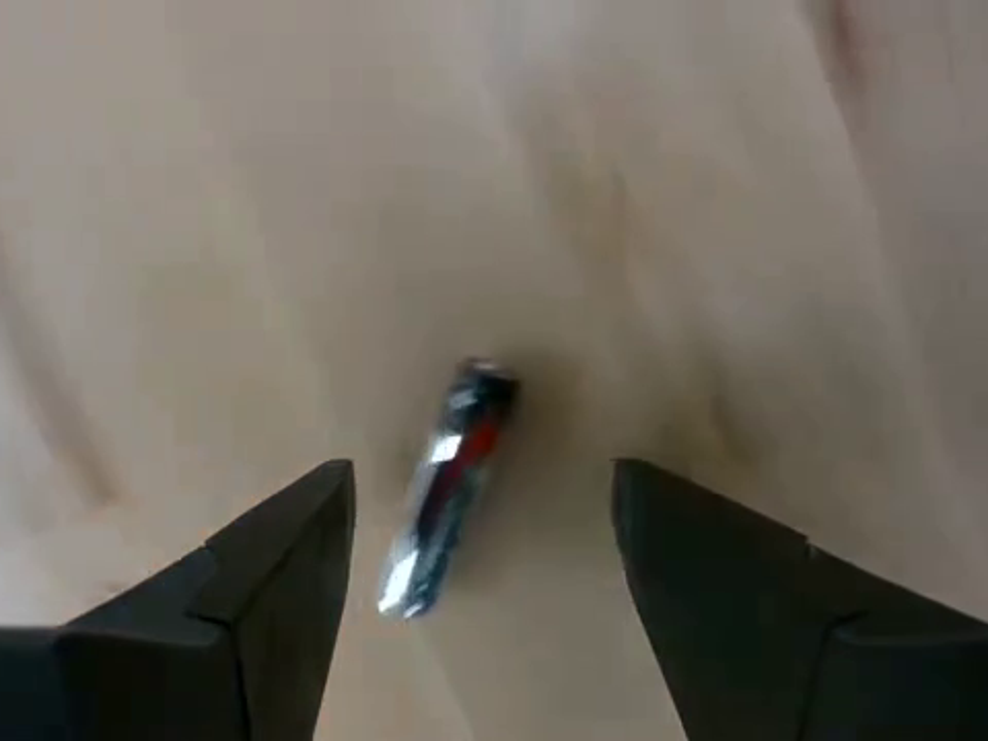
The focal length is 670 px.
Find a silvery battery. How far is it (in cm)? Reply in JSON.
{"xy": [484, 387], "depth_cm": 10.9}
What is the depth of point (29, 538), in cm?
12.9
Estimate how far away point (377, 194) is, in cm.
11.1
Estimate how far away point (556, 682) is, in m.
0.12
